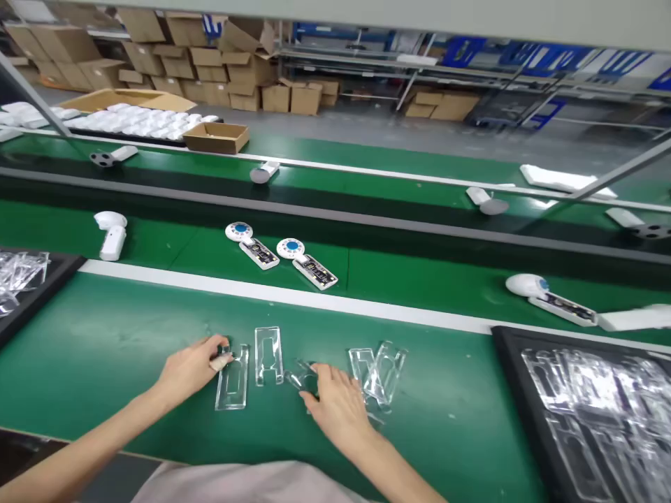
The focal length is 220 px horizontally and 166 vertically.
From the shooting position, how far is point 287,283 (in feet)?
1.621

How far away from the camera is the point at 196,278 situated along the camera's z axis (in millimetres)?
440

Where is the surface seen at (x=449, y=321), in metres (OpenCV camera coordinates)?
(0.222, 0.190, 0.504)

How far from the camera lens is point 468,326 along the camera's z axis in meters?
0.503

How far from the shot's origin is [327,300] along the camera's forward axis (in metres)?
0.473

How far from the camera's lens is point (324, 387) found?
317 millimetres

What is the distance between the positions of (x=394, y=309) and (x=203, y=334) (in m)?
0.383

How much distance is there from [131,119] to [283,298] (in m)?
1.222

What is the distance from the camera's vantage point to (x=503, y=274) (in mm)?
633

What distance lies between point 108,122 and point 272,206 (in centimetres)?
95.0

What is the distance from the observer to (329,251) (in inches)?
22.52

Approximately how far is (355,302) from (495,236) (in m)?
0.453

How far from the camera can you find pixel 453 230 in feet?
2.141

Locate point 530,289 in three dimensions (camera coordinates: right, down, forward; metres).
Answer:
(0.411, 0.108, 0.573)

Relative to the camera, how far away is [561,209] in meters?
1.029

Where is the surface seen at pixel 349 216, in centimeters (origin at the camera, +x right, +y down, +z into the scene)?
(3.2, -12.7, 61.7)

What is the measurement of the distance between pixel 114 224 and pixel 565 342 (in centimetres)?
100.4

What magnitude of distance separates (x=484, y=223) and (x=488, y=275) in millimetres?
439
